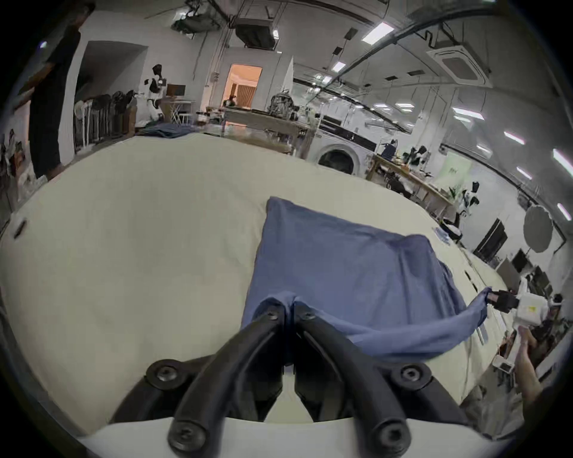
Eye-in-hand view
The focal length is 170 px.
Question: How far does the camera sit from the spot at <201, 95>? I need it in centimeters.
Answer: 388.0 cm

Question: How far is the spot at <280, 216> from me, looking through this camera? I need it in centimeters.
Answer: 37.5 cm

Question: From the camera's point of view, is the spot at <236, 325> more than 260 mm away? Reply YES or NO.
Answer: NO

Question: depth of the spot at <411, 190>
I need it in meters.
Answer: 3.825 m

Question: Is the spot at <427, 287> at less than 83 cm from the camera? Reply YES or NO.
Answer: YES

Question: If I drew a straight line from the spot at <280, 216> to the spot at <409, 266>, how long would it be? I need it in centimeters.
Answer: 37.9 cm

